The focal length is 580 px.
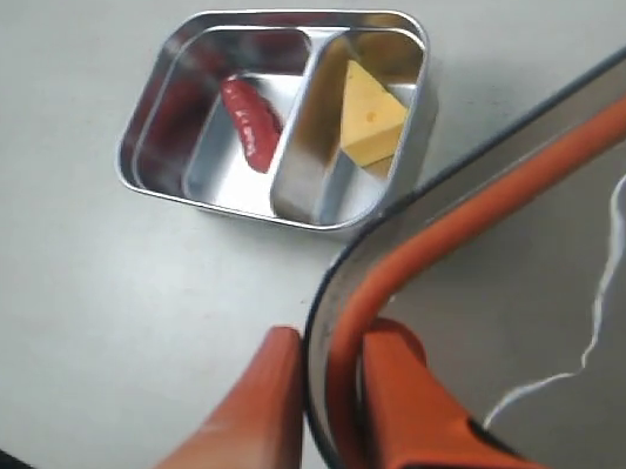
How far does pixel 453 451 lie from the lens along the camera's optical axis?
0.07 meters

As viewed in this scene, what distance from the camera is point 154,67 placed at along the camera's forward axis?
43.2 centimetres

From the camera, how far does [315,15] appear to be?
38.8cm

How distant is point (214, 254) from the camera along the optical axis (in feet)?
1.43

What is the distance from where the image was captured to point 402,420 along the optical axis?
81 mm

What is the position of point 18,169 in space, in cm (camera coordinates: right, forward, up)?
(-29.2, 58.5, 6.5)

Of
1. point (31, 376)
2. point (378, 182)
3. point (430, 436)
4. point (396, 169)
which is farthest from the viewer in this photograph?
point (31, 376)

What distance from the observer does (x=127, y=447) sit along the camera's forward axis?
1.357ft

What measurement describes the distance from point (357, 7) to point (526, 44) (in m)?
0.14

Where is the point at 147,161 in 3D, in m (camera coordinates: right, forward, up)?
(-0.123, 0.435, 0.054)

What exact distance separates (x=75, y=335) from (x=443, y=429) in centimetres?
44.7

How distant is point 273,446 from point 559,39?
36.2 centimetres

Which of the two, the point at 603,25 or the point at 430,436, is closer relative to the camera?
the point at 430,436

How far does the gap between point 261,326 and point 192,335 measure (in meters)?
0.06

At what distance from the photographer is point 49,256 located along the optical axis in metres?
0.52

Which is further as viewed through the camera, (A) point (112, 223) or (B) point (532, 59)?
(A) point (112, 223)

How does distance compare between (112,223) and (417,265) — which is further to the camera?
(112,223)

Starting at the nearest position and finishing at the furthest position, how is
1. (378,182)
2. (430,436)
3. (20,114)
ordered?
(430,436) → (378,182) → (20,114)

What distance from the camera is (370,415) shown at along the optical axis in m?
0.10

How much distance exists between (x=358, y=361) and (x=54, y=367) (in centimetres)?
42.9

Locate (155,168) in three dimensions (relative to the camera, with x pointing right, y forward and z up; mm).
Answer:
(-119, 441, 50)

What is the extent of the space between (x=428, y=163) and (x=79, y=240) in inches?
12.24

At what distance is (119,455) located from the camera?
41.4cm
